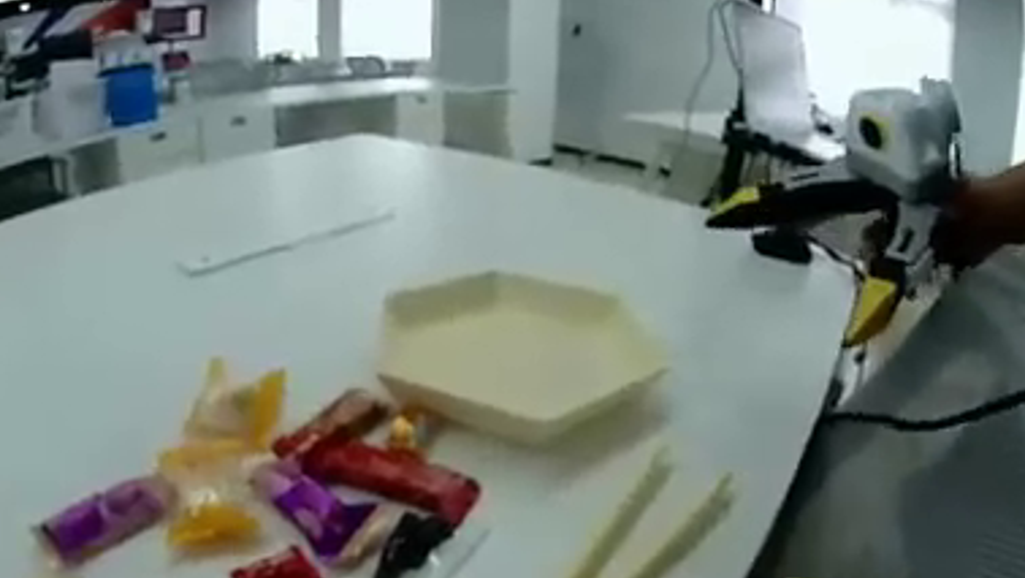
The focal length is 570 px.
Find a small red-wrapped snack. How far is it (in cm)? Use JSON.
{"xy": [386, 473], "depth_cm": 30.5}
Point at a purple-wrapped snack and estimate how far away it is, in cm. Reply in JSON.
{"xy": [109, 516], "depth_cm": 25.9}
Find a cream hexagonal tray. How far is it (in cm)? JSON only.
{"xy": [511, 354], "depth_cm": 43.6}
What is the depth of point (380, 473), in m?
0.30
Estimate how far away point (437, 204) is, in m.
0.83
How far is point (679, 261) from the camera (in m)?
0.65
